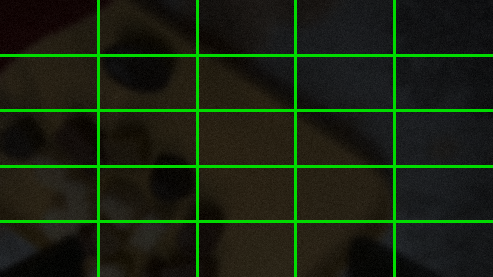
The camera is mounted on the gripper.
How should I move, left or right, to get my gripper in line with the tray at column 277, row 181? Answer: Right.
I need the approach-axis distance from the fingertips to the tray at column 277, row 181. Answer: 88 millimeters.
